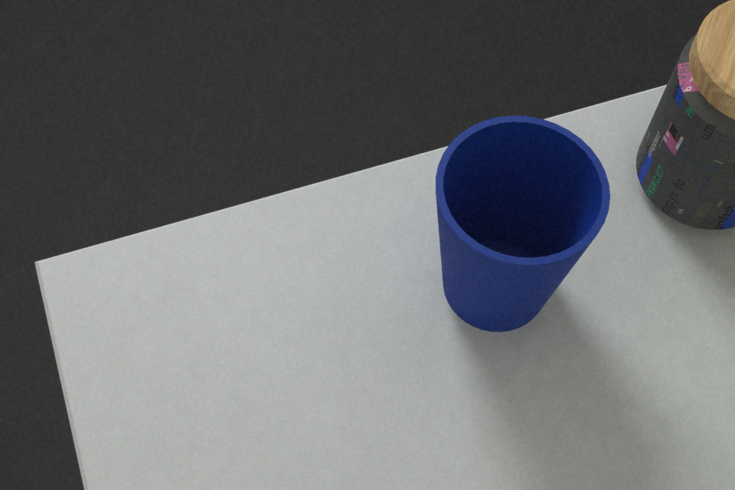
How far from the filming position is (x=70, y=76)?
1.392 meters

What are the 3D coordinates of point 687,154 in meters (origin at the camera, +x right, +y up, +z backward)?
(0.135, 0.038, -0.440)

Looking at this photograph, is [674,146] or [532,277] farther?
[674,146]

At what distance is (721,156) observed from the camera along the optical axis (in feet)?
1.403

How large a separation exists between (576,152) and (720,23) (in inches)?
3.18

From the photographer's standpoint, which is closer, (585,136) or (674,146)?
(674,146)

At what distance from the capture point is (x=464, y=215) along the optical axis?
1.466 ft

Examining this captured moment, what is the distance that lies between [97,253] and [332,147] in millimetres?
889

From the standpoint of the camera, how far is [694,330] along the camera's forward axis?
0.458 meters

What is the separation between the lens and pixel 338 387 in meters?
0.442

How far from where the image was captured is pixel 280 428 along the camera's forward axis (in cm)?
43.3

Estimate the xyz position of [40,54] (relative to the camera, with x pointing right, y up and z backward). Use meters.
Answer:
(-0.441, 0.257, -1.408)

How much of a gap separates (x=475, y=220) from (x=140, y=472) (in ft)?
0.580

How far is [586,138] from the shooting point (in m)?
0.505

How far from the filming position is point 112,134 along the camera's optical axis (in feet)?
4.427

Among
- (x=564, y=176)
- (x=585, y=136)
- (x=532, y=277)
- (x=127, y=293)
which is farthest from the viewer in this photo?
(x=585, y=136)

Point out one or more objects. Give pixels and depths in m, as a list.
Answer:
- cup (514,213): 0.454 m

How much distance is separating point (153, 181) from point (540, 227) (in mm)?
935
